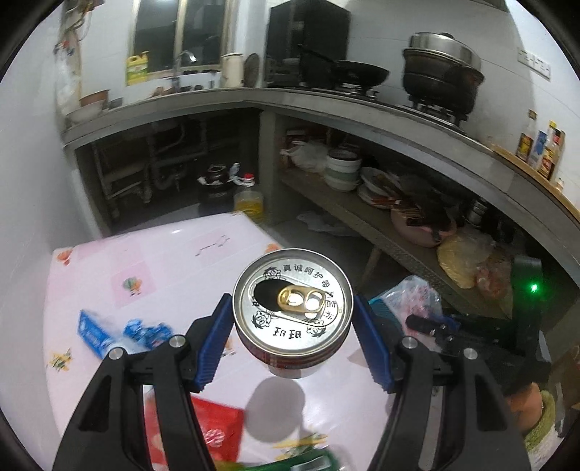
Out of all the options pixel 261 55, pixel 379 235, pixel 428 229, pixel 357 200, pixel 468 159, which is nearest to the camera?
pixel 468 159

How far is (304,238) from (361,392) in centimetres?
102.3

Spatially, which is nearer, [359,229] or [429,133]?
[429,133]

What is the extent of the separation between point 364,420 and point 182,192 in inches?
59.96

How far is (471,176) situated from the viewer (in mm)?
368

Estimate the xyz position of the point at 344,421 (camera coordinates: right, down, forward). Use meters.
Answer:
(0.069, 0.231, 0.214)

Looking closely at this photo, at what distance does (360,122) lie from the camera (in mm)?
539

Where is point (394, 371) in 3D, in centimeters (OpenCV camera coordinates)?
(3.7, 4.6, 6.4)

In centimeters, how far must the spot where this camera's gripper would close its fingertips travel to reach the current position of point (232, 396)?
21.0

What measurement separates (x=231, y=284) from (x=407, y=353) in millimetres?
353

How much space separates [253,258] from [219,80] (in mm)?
1475

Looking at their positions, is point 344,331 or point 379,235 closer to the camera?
point 344,331

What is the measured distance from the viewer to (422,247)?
0.692 meters

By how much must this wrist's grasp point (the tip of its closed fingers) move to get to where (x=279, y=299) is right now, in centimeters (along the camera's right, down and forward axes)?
(-0.5, -0.8, -2.4)

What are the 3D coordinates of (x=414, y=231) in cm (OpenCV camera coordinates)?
(40.6, -3.8, 65.7)

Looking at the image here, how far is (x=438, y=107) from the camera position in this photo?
0.534 meters

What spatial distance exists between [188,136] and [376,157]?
109.7 centimetres

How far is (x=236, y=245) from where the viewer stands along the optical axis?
1.527 feet

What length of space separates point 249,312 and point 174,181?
1.466 meters

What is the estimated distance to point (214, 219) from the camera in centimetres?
53.2

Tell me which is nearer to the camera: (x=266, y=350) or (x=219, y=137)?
(x=266, y=350)

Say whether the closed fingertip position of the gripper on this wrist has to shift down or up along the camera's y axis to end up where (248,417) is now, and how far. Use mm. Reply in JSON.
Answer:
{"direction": "down", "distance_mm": 185}

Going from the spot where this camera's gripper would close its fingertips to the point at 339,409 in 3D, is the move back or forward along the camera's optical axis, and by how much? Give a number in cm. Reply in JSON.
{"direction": "forward", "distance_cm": 9.8}

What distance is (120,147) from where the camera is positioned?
3.270 ft

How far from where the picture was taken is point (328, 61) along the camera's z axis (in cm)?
65.1

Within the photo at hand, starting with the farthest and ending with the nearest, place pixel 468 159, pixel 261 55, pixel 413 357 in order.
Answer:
pixel 261 55 > pixel 468 159 > pixel 413 357

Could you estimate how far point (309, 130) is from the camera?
105.4 centimetres
